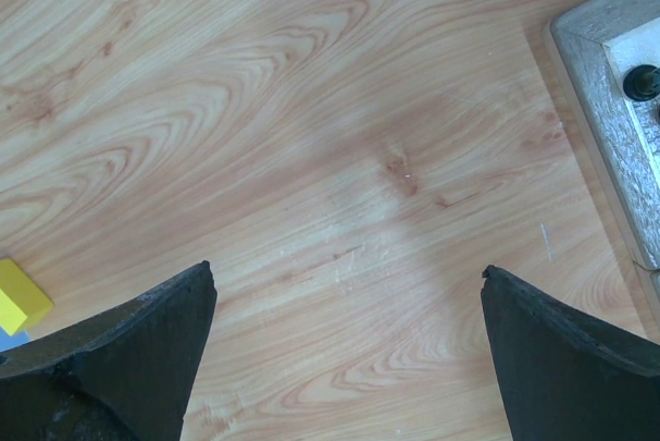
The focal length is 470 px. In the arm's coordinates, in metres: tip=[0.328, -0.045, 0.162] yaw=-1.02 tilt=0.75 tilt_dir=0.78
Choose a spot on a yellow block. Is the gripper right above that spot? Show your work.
Yellow block: pixel (8, 294)
Going straight down, the gripper lands at: (399, 211)
Gap right in the image ~ -0.276 m
Gap up in the image ~ -0.067 m
Image right, in the arm's axes = (cos(yaw), sin(yaw)) = (cos(-1.02), sin(-1.02)) = (0.523, -0.852)
Image up, in the arm's axes = (-sin(yaw), cos(yaw)) = (0.852, 0.523)
Move = gap right * image right + gap up * image up = -0.276 * (0.523, -0.852) + (-0.067) * (0.852, 0.523) = (-0.201, 0.200) m
New position = tip + move = (0.328, -0.045) + (-0.201, 0.200) = (0.127, 0.155) m
Distance to move = sqrt((-0.201)**2 + 0.200**2) = 0.284 m
Lined up (within 0.02 m)? 0.284 >= 0.02, so no
